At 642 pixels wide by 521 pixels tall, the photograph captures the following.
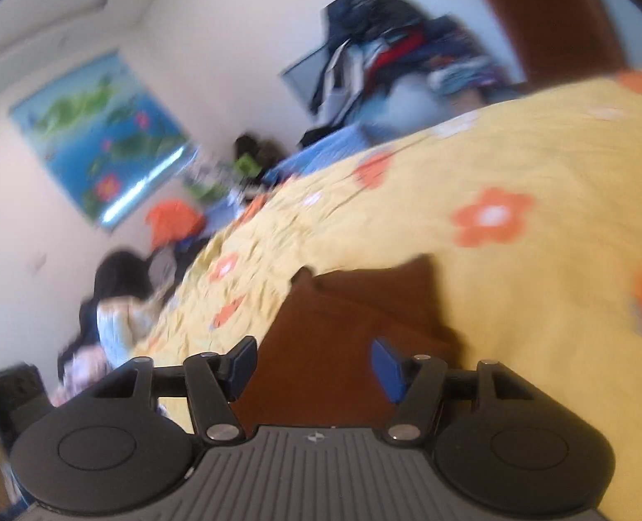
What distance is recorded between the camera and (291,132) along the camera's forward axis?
8.896 ft

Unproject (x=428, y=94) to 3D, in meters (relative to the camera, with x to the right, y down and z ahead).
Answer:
(0.640, -0.989, 1.563)

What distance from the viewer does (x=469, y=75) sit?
1.454 meters

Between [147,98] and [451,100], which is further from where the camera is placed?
[147,98]

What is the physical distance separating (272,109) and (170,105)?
3.231ft

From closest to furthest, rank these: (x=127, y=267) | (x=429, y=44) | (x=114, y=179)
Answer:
(x=127, y=267) < (x=429, y=44) < (x=114, y=179)

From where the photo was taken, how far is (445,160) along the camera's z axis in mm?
441

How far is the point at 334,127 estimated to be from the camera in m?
1.959

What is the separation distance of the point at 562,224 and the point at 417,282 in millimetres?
162

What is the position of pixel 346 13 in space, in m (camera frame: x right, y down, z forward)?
(0.168, -1.584, 1.493)

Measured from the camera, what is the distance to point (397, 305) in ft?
0.950

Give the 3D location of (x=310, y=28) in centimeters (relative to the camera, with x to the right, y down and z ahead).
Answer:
(-7.5, -181.0, 189.7)

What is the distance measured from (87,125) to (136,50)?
3.347ft

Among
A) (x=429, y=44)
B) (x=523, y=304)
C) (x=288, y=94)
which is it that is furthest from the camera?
(x=288, y=94)

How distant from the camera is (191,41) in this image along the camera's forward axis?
217.4 cm

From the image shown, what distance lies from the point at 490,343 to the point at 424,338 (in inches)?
2.18

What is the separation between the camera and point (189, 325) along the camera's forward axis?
588 mm

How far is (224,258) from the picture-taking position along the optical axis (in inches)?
29.66

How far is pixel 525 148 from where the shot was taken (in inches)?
13.03

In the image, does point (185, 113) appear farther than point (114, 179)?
Yes

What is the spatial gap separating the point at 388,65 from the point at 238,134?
1.839m

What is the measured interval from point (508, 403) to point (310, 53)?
102.84 inches
